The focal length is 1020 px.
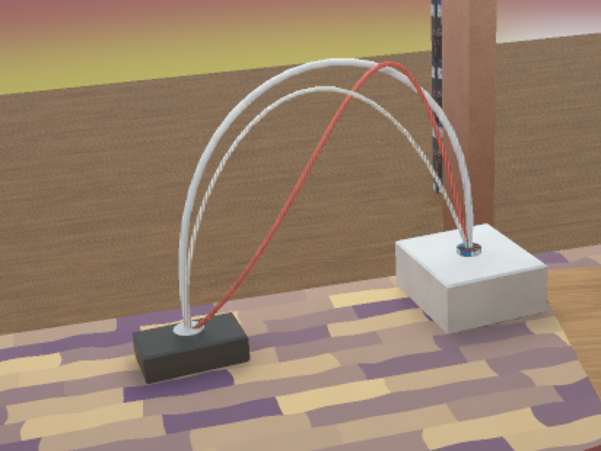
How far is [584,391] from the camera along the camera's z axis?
0.782 m

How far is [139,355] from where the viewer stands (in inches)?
33.40

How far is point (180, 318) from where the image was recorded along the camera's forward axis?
946mm

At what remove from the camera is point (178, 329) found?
2.822 feet

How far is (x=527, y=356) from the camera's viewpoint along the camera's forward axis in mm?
838

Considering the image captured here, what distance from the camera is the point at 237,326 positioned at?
0.869m

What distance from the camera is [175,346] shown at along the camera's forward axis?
842 mm

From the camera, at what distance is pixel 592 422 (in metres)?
0.743

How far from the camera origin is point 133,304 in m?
2.775
